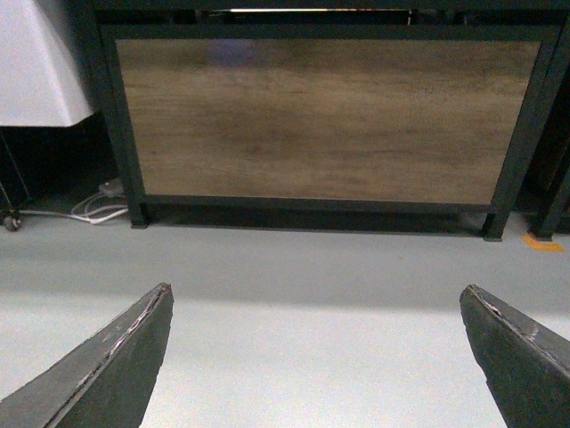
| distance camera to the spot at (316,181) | 96.6 cm |
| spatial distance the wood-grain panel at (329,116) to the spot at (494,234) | 59.9 cm |
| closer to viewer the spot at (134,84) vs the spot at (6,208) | the spot at (134,84) |
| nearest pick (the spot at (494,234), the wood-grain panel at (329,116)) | the wood-grain panel at (329,116) |
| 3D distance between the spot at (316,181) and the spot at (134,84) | 52.0 cm |
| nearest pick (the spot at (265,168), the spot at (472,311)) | the spot at (472,311) |
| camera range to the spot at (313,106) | 85.8 cm |
